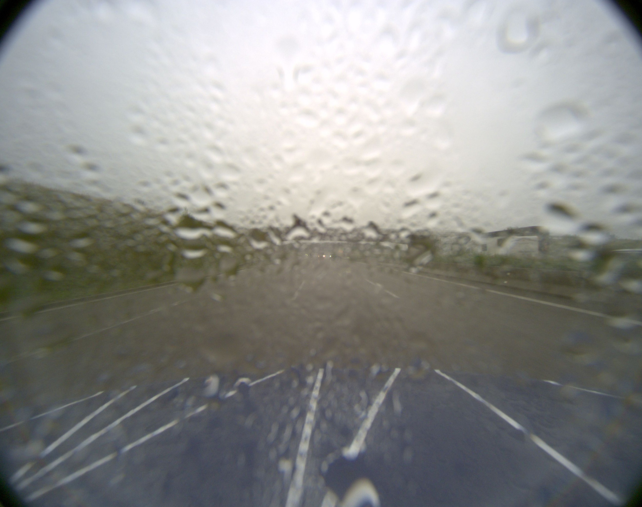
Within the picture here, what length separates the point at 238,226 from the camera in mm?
70448

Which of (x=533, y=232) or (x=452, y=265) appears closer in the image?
(x=452, y=265)

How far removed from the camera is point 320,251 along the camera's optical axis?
7341 cm

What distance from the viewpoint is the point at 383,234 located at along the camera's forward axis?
6602 cm

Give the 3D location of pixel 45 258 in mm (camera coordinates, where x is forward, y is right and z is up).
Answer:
(12028, -14756, -125)

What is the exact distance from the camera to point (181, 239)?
94.4 ft

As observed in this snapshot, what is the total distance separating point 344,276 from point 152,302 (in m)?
11.8

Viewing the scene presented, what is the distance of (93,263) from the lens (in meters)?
14.4

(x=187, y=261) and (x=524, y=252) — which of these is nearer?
(x=524, y=252)

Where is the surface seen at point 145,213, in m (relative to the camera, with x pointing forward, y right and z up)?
(29.86, -23.48, 5.64)

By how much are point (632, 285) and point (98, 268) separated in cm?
2393

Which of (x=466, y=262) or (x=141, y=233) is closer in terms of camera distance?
(x=466, y=262)

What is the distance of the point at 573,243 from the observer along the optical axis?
15613mm

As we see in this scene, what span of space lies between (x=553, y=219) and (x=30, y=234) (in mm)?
37159

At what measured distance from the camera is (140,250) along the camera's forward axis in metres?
19.7

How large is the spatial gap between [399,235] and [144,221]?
6018 centimetres

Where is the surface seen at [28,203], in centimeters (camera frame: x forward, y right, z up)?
(1601, -2087, 372)

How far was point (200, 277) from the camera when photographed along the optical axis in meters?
17.4

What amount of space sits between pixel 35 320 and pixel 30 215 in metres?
14.8

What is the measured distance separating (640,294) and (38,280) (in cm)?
2203

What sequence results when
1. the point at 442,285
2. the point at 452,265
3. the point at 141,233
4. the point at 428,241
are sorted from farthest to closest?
1. the point at 428,241
2. the point at 141,233
3. the point at 452,265
4. the point at 442,285

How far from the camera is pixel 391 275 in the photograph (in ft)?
54.6

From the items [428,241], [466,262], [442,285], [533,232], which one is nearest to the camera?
[442,285]
